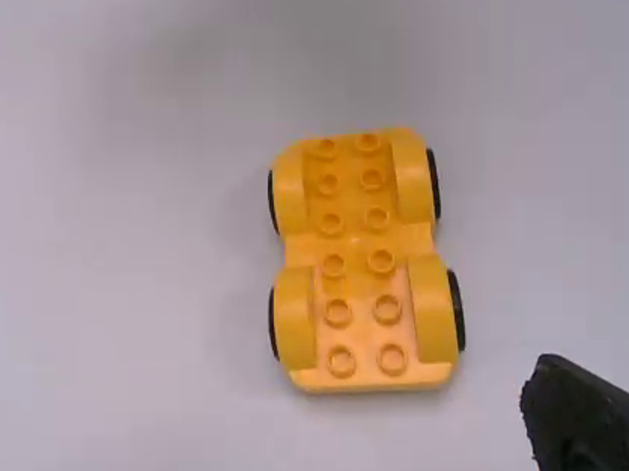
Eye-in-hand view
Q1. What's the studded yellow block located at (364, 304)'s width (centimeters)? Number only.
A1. 5.2

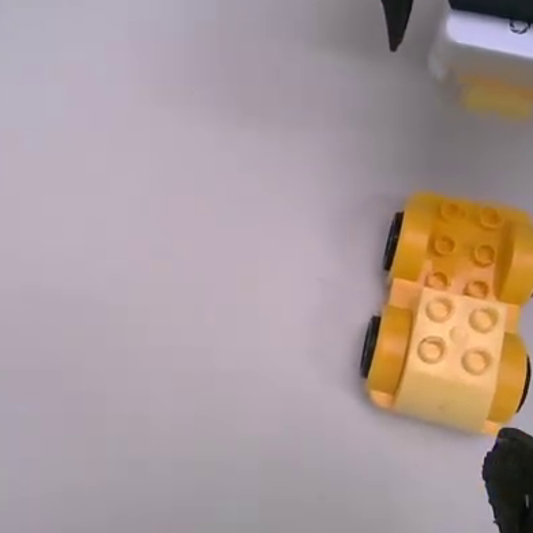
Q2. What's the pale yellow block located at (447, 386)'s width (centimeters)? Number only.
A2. 3.2

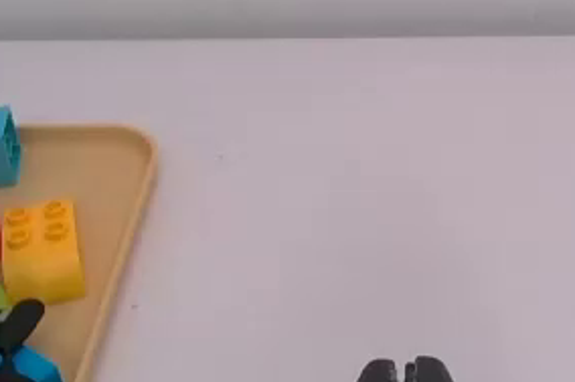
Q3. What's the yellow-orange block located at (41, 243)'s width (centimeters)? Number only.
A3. 3.2

